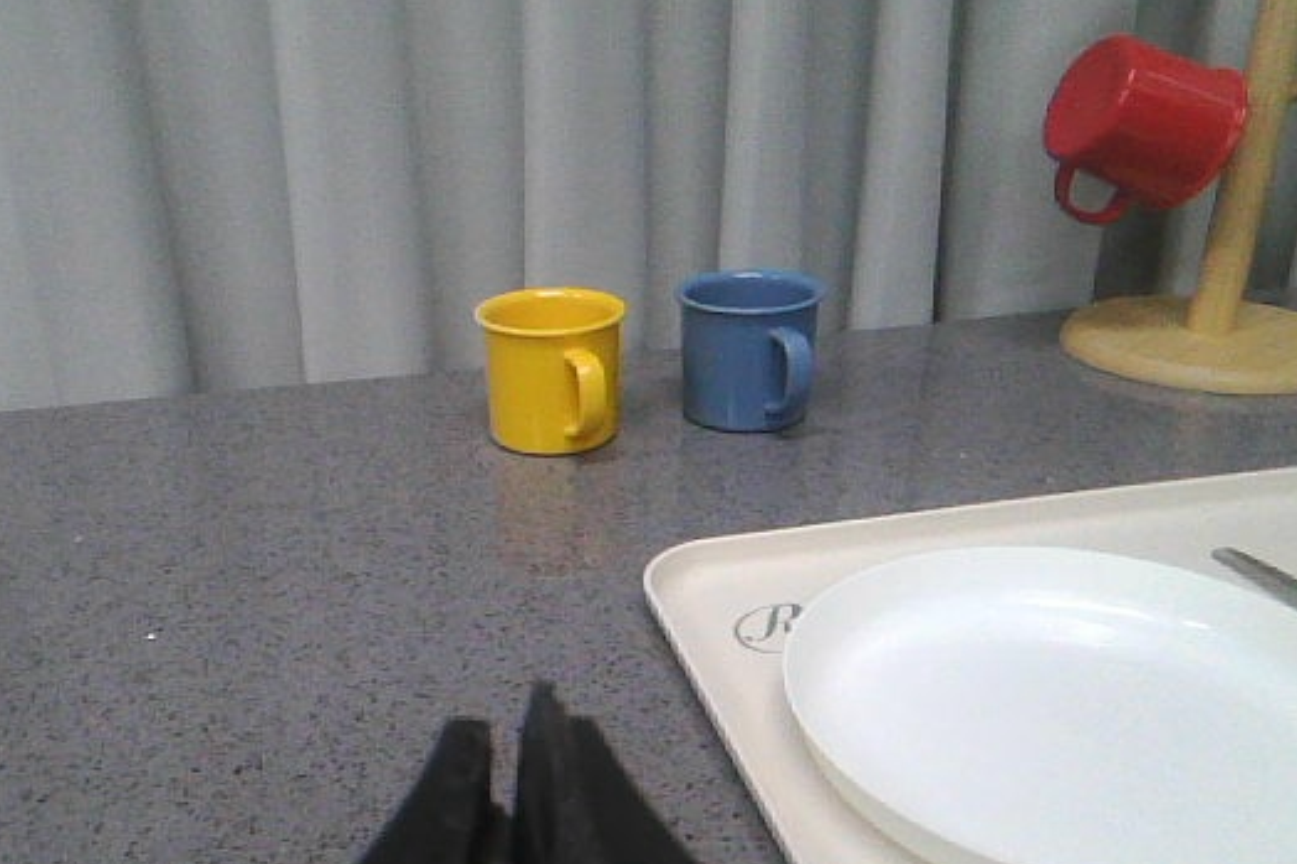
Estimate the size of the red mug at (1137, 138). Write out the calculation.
Real span ≈ 9.4 cm
Edge pixels: (1047, 108), (1221, 166)
Apparent span = sqrt((1221 - 1047)^2 + (166 - 108)^2) = 183 px
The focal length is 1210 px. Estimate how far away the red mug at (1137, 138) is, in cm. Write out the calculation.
Depth = focal length * real span / apparent span = 1210 * 9.4 / 183 = 62.2 cm
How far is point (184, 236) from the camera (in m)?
0.697
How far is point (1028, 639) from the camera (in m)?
0.433
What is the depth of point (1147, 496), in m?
0.524
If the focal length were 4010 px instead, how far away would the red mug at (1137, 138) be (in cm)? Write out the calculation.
Depth = focal length * real span / apparent span = 4010 * 9.4 / 183 = 206.0 cm
